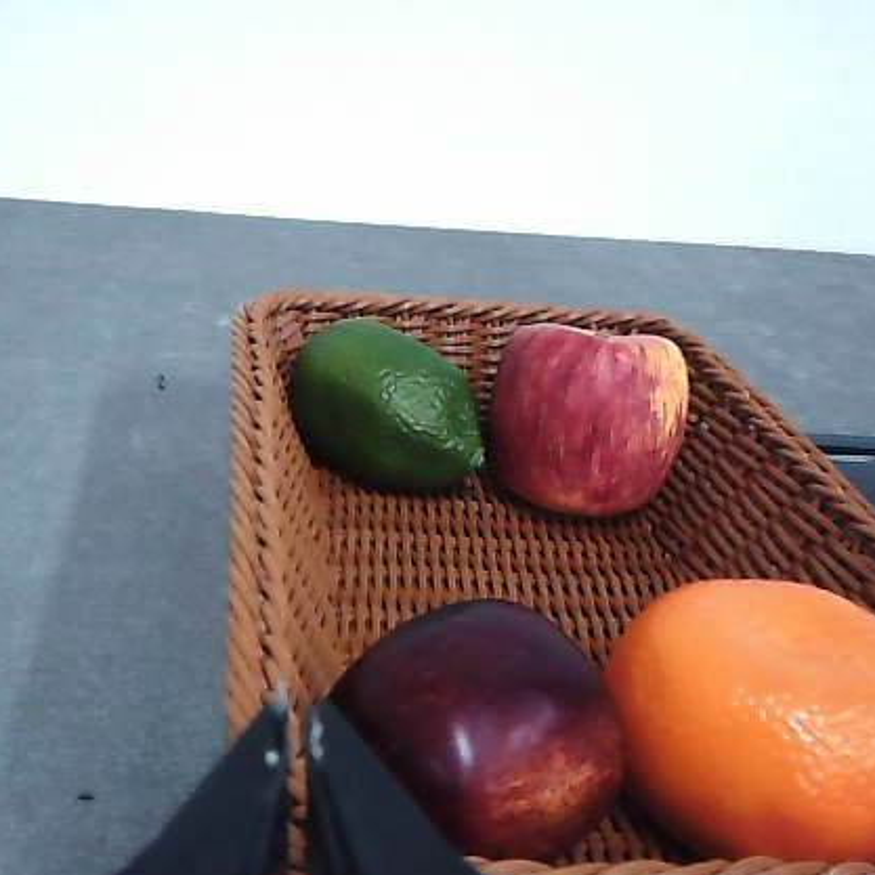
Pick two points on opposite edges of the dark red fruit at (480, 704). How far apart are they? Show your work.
Physical size ≈ 5.8 cm
Edge pixels: (411, 621), (588, 831)
Apparent size = √((588 − 411)² + (831 − 621)²) = 275 px
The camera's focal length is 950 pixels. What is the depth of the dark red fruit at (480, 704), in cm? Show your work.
Distance = focal length × physical size ÷ apparent size = 950 × 5.8 ÷ 275 = 20.0 cm
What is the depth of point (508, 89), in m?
0.67
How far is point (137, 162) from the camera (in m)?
0.69
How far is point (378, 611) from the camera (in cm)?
31.3
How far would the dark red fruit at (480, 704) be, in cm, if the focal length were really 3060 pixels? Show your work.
Distance = focal length × physical size ÷ apparent size = 3060 × 5.8 ÷ 275 = 64.5 cm
